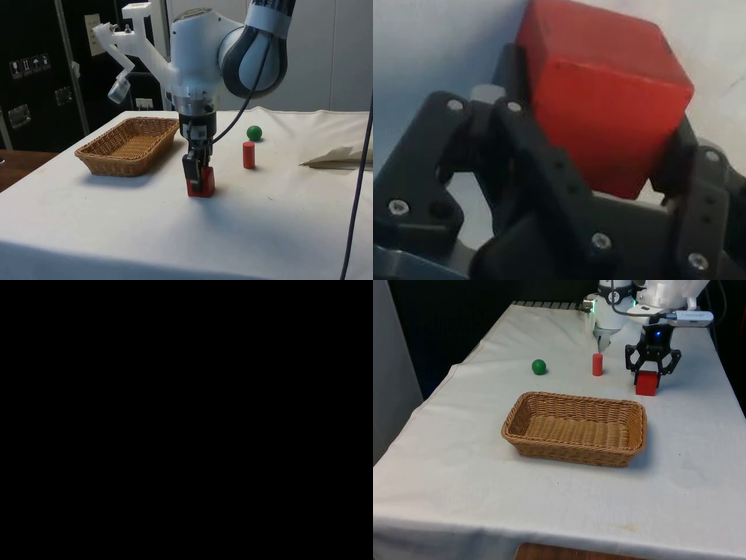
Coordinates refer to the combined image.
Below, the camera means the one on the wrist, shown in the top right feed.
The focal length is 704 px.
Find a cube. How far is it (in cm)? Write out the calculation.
Pixel: (603, 101)
Opposite edges: (527, 78), (680, 122)
Size in the image = √((680 − 527)² + (122 − 78)²) = 159 px
Actual size ≈ 5.0 cm
Distance = focal length × actual size / size in the image = 704 × 5.0 / 159 = 22.1 cm
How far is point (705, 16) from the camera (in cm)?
27.0
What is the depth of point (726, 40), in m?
0.278
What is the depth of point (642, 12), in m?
0.267
